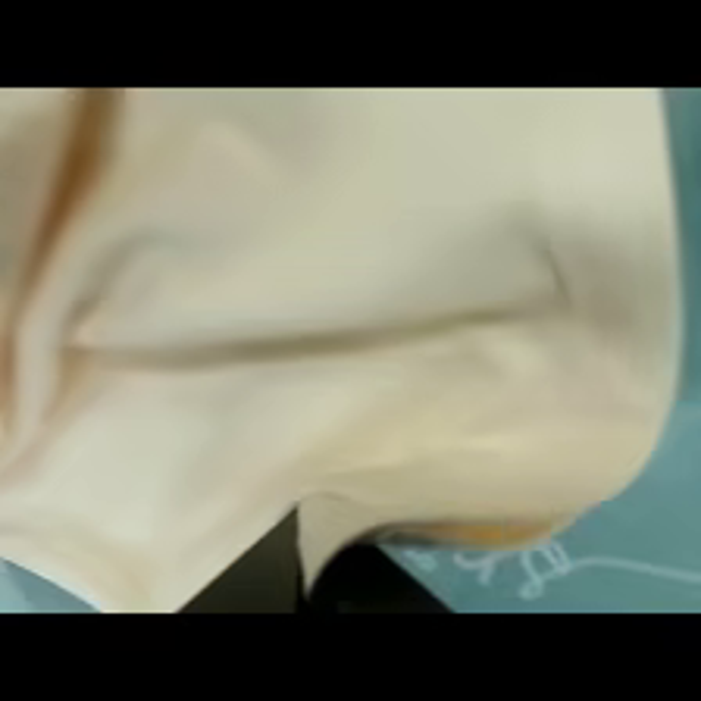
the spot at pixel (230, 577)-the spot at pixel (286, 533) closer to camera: spot at pixel (230, 577)
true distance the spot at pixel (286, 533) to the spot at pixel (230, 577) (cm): 3
